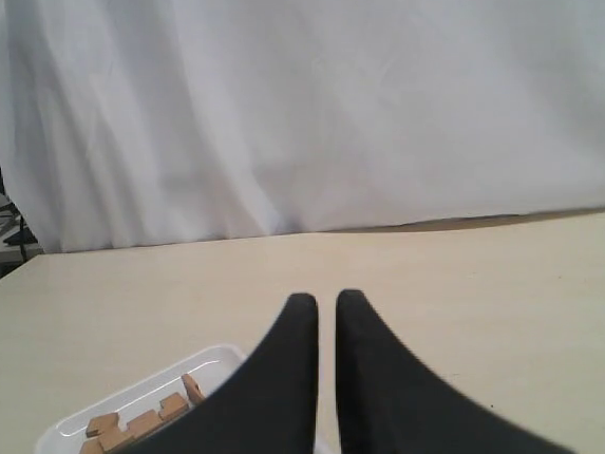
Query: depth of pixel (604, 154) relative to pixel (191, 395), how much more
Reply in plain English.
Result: by 0.150 m
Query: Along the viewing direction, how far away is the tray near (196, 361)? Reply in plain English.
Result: Approximately 0.533 m.
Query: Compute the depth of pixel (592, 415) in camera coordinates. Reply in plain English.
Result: Close to 0.381 m.
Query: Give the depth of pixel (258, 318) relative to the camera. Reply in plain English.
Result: Pixel (258, 318) sits about 0.591 m away.
